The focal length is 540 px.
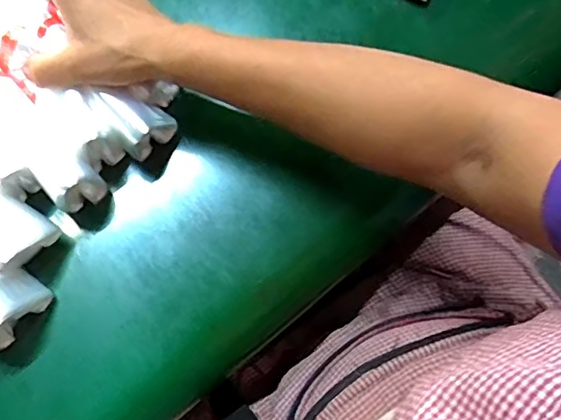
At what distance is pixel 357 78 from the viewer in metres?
0.334

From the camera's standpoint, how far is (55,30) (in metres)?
0.366

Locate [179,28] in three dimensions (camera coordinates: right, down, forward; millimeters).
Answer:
(-67, -118, 343)

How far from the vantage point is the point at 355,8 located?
463mm

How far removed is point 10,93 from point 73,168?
7.7cm

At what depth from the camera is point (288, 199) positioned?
0.425 metres

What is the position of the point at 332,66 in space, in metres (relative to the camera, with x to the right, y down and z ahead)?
(0.029, -0.087, 0.335)

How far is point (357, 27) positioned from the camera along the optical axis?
1.508 ft

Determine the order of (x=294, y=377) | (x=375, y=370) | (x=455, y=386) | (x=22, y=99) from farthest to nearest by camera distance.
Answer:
(x=294, y=377) → (x=375, y=370) → (x=22, y=99) → (x=455, y=386)

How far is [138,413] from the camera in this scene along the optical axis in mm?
384

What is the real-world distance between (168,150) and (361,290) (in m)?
0.247

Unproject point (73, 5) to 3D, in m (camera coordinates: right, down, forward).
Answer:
(-0.141, -0.139, 0.346)

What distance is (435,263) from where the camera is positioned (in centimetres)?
53.8

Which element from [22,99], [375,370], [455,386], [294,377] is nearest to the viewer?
[455,386]

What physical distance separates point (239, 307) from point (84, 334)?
117 mm

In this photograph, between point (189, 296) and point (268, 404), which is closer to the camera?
point (189, 296)

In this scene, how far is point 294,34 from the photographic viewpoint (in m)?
0.455

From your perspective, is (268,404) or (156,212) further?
(268,404)

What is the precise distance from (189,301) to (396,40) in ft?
0.890

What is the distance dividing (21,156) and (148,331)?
0.155m

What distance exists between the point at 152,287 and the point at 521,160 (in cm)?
25.0

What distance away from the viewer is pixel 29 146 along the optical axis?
1.155 ft

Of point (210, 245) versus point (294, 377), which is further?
point (294, 377)
